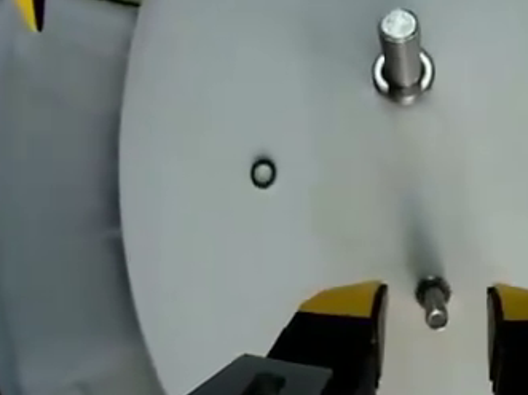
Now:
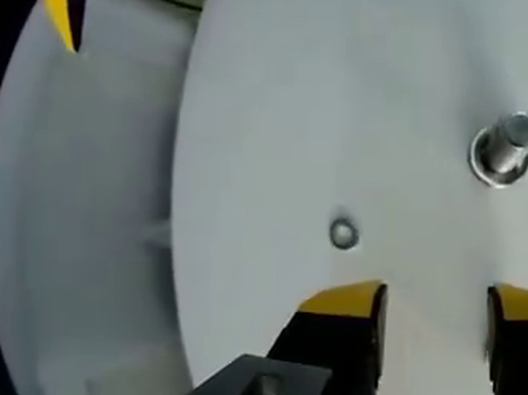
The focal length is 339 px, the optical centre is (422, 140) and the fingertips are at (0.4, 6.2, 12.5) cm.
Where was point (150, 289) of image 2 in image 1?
[114, 286]
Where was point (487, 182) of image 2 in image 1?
[395, 101]
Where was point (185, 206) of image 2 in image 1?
[132, 186]
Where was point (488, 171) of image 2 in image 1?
[396, 89]
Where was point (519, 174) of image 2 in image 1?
[426, 85]
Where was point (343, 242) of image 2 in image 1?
[264, 181]
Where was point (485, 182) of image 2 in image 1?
[394, 101]
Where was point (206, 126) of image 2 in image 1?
[147, 101]
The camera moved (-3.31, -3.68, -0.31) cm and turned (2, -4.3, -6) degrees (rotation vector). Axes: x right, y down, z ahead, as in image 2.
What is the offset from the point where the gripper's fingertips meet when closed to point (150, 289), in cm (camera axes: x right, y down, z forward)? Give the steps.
In image 1: (114, 286)
Lens distortion: too large to triangulate
Depth ≈ 18.8 cm
Right of the camera ≈ -22.1 cm
Down from the camera ≈ 12.1 cm
From the fingertips = (right, down, depth) - fingertips = (-22.1, 12.1, 18.8) - (0.4, 6.2, 12.5) = (-22.5, 5.9, 6.3) cm
Between the fingers? no
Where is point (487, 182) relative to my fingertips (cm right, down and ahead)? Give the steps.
In image 1: (395, 101)
Lens distortion: small
Without the rotation = (395, 101) rotated by (-2, 4.3, 6) degrees = (424, 112)
Shift in y = 112 - 182 = -70 px
Pixels from centre = 112 - 140 = -28 px
Depth = (focal length · move down - pixels from centre · move ahead) / shift = (339 · (-3.68) - (-28) · (-0.31)) / (-70) = (-1247.52 - 8.68) / (-70) = -1256.2 / (-70) = 17.9 cm
Right of the camera = (x - centre x) · depth / focal length = (487 - 422) · 17.9 / 339 = 3.4 cm
Down from the camera = (y - centre y) · depth / focal length = (182 - 140) · 17.9 / 339 = 2.2 cm
From the fingertips = (right, down, depth) - fingertips = (3.4, 2.2, 17.9) - (0.4, 6.2, 12.5) = (3.0, -4.0, 5.4) cm
Between the fingers? no
